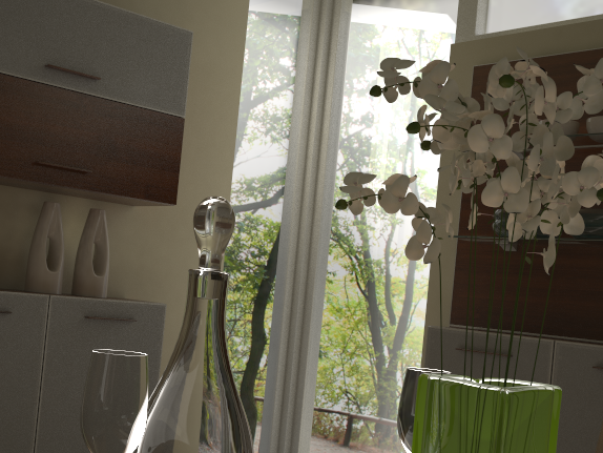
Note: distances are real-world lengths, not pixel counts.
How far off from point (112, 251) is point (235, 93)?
1.09 meters

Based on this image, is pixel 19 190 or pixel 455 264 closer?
pixel 19 190

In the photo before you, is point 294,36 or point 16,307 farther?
point 294,36

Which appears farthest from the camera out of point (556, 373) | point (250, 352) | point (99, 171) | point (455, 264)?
point (250, 352)

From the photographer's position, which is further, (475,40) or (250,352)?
(250,352)

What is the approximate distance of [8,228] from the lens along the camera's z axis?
13.0ft

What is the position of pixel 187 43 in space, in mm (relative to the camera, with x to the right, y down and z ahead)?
(-510, -814, 4196)

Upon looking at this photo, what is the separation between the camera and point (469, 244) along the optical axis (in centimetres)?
431

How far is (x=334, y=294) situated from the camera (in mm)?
5112

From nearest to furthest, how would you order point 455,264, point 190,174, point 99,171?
point 99,171 → point 455,264 → point 190,174

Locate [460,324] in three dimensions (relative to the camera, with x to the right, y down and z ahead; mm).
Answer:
(732, 450, 4286)

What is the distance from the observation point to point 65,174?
3781 millimetres

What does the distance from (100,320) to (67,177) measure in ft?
2.01

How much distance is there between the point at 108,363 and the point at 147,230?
3.50 m

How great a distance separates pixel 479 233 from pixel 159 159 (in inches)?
58.5

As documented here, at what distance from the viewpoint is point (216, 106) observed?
4.74 meters

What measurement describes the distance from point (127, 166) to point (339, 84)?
5.59 feet

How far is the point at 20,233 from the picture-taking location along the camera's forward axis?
4.01 meters

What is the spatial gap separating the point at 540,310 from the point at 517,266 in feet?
0.75

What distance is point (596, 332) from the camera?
12.5 feet

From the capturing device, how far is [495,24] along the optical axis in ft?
14.9

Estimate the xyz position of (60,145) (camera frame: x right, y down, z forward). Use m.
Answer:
(-0.97, -0.33, 3.76)

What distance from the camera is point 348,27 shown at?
17.4 ft
